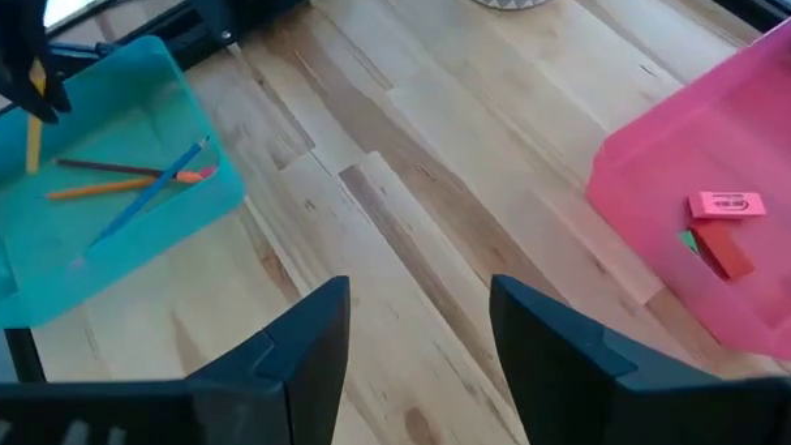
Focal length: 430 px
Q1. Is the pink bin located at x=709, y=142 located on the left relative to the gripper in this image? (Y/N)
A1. N

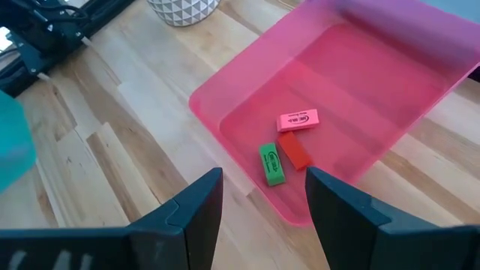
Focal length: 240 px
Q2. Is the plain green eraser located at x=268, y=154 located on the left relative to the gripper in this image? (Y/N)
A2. N

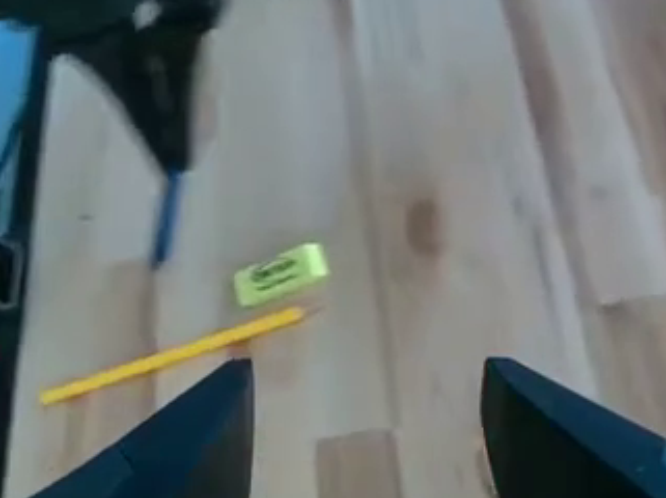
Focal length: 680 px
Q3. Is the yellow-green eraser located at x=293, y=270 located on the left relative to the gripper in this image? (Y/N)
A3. Y

